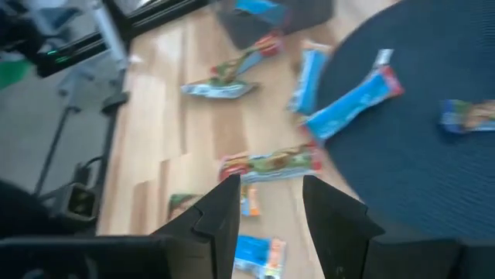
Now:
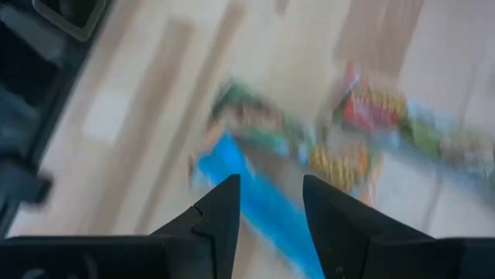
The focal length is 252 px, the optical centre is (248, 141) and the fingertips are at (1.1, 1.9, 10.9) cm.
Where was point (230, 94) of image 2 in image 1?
[174, 201]
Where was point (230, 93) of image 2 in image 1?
[175, 199]
